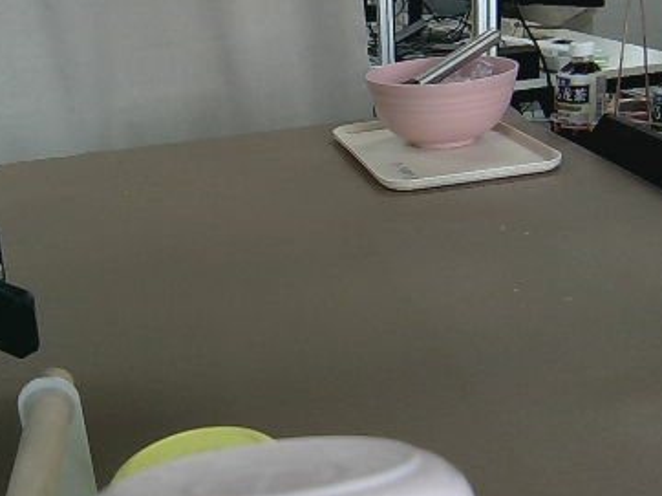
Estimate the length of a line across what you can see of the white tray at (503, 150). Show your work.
True size ~ 25.8 cm
Edges: (353, 155), (560, 158)
Apparent size = sqrt((560 - 353)**2 + (158 - 155)**2) = 207 px
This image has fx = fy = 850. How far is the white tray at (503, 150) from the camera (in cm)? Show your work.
Distance = focal length * true size / apparent size = 850 * 25.8 / 207 = 105.9 cm
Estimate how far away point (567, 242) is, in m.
0.79
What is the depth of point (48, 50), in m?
1.85
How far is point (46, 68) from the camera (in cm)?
186.2
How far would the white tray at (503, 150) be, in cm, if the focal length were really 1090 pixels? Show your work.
Distance = focal length * true size / apparent size = 1090 * 25.8 / 207 = 135.9 cm
